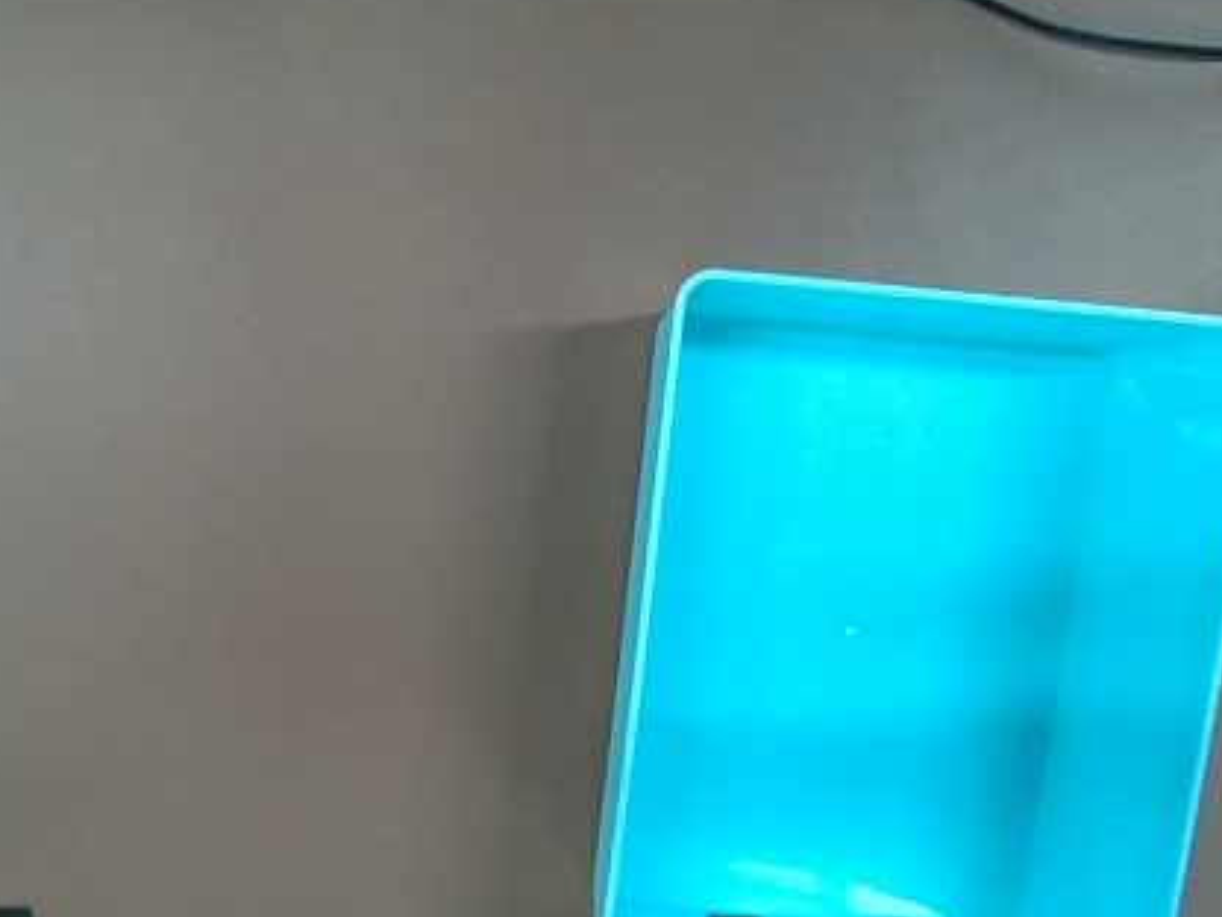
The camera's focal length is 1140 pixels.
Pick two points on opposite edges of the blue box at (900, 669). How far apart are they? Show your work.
Physical size ≈ 23.9 cm
Edges: (623, 638), (1215, 706)
Size in pixels = √((1215 − 623)² + (706 − 638)²) = 596 px
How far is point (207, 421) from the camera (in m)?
0.549
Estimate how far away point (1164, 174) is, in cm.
52.8
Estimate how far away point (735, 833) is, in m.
0.575
